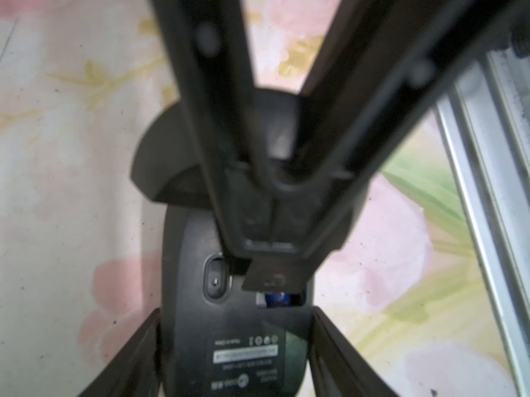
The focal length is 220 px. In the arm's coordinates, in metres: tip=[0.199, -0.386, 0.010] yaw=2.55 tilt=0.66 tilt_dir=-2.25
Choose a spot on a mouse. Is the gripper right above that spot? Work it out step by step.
Mouse: at (232, 323)
Spot straight below the gripper: (236, 319)
Error right in the picture ~ -0.004 m
Error up in the picture ~ 0.007 m
Picture right, in the arm's axes = (cos(yaw), sin(yaw)) = (cos(2.55), sin(2.55)) = (-0.830, 0.558)
Picture up, in the arm's axes = (-sin(yaw), cos(yaw)) = (-0.558, -0.830)
Move = error right * picture right + error up * picture up = -0.004 * (-0.830, 0.558) + 0.007 * (-0.558, -0.830) = (-0.001, -0.008) m
New position = tip + move = (0.199, -0.386) + (-0.001, -0.008) = (0.198, -0.394) m
Distance to move = sqrt((-0.001)**2 + (-0.008)**2) = 0.008 m
Lined up (within 0.02 m)? 0.008 < 0.02, so yes
